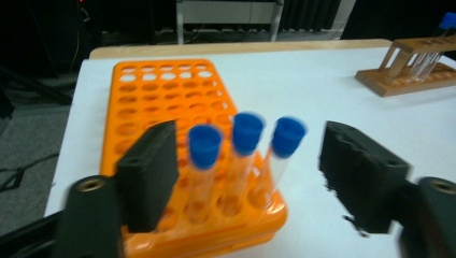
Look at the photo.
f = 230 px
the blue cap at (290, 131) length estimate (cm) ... 2
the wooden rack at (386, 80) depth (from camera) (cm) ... 39
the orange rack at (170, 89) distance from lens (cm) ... 27
